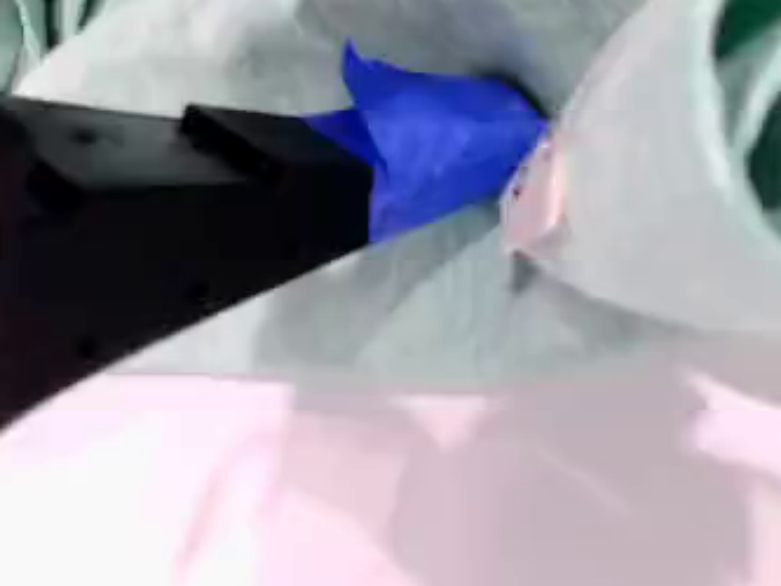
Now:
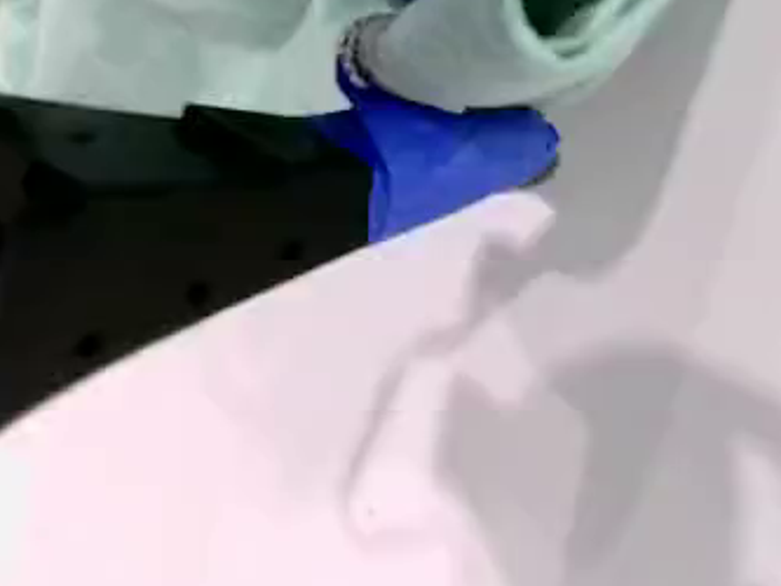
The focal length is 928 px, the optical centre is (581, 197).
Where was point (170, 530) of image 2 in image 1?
out of view
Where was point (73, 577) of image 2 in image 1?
out of view
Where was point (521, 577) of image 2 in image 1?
out of view
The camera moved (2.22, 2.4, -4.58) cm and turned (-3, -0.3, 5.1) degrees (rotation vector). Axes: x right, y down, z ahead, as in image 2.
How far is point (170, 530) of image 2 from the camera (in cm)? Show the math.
Match in image 1: out of view, so can't triangulate
Depth by eye ≈ 21.1 cm
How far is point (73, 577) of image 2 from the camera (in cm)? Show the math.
Match in image 1: out of view, so can't triangulate
Depth by eye ≈ 22.8 cm
